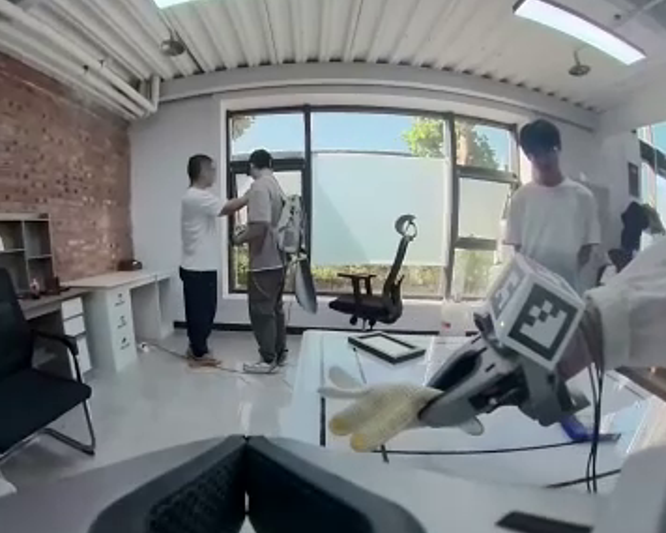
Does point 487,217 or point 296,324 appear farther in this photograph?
point 487,217

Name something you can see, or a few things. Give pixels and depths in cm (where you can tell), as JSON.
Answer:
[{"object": "table", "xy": [442, 483]}, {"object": "window", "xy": [236, 255]}, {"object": "glove", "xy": [382, 416], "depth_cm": 30.0}]

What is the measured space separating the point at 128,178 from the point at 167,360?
2.17 metres

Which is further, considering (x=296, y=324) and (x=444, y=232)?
(x=444, y=232)

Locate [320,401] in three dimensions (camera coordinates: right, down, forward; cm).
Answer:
(-1.1, 21.3, 42.9)

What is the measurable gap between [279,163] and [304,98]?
2.544ft

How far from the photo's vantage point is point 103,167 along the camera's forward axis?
2.20m

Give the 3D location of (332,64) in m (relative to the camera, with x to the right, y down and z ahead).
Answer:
(0.105, -2.122, 2.802)

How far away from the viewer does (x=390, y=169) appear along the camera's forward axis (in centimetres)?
339.8

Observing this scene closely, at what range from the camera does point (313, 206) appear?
130.17 inches

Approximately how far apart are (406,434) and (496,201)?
3.93m

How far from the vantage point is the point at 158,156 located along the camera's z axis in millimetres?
2739

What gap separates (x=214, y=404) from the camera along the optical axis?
5.061 ft

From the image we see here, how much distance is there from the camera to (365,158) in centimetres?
334.9

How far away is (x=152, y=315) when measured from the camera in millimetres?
2388

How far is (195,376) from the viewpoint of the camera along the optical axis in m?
1.85

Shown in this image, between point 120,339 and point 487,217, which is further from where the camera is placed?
point 487,217

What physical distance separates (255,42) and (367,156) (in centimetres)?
169.0
